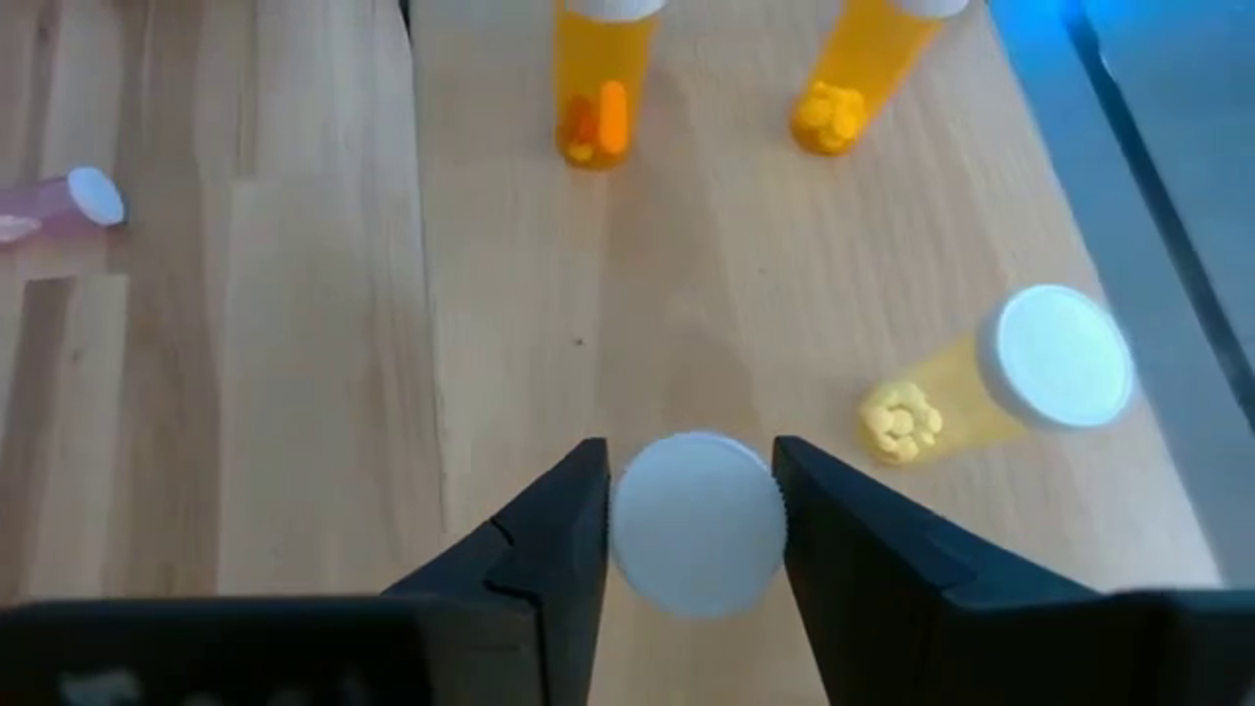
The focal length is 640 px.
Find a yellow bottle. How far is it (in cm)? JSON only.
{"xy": [602, 32], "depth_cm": 13.7}
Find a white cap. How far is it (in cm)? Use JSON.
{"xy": [699, 503], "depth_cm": 9.2}
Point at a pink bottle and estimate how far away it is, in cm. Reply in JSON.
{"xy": [71, 204], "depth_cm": 28.7}
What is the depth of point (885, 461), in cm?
16.4
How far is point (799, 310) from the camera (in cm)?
17.6
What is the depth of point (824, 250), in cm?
18.3
